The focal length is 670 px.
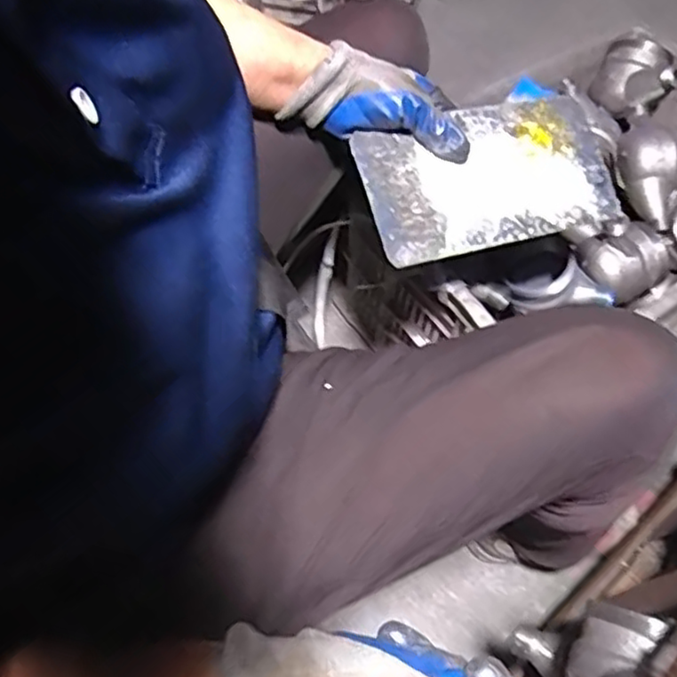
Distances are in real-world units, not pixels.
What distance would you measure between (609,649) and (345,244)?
0.533 metres

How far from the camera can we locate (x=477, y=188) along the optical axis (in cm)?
56.0

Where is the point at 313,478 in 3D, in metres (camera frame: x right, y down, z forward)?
(-0.015, 0.080, 0.386)

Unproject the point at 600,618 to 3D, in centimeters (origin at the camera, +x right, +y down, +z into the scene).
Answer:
(17.1, 18.4, 44.0)

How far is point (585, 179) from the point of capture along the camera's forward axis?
0.600 metres

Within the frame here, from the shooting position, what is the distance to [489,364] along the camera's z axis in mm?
402

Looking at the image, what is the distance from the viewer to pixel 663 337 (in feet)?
1.362

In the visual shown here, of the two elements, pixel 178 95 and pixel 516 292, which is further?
pixel 516 292

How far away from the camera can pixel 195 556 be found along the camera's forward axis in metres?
0.363

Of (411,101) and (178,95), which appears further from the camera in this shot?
(411,101)

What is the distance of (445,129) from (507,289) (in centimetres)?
23.7

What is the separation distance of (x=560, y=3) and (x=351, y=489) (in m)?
1.246

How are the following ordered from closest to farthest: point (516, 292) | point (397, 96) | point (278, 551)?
point (278, 551)
point (397, 96)
point (516, 292)

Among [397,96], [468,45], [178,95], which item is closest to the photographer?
[178,95]

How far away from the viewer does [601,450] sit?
39.6cm

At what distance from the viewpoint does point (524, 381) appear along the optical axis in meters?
0.395

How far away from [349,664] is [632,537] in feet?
1.641

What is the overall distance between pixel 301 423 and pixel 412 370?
7.5cm

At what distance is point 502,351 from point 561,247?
366 millimetres

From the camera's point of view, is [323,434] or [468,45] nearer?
[323,434]

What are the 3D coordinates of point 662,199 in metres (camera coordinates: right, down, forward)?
(0.360, -0.155, 0.747)

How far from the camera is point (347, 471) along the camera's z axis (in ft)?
1.273

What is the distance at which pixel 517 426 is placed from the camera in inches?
15.38
